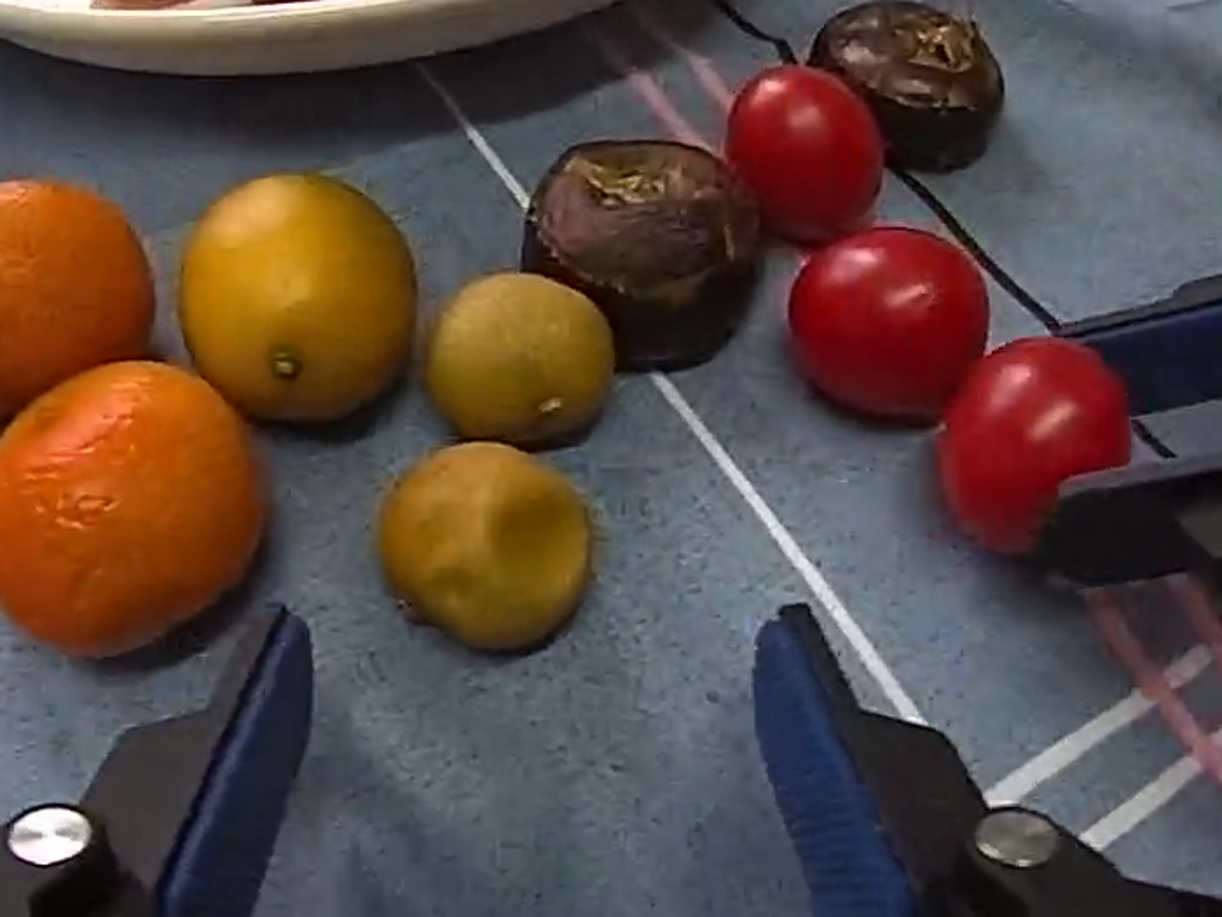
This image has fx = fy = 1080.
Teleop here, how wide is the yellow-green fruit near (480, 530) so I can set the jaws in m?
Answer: 0.028 m
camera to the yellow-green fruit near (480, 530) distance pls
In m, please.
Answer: 0.135 m
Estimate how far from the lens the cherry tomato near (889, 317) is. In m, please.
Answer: 0.154 m
